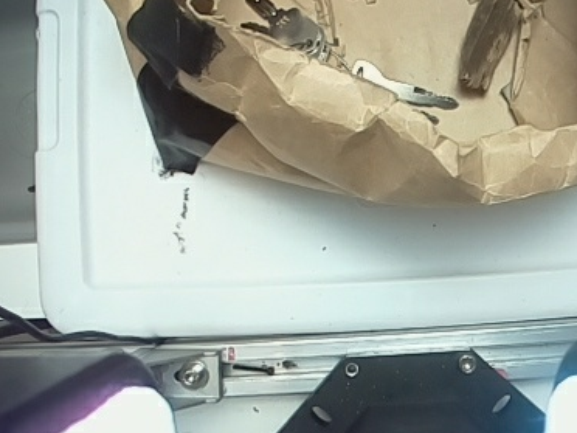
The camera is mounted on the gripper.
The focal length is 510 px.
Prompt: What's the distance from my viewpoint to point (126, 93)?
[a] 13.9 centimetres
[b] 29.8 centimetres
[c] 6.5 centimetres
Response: [b] 29.8 centimetres

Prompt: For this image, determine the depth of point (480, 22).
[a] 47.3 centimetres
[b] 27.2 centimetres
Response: [b] 27.2 centimetres

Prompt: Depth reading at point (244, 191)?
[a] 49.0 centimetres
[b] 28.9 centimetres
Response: [b] 28.9 centimetres

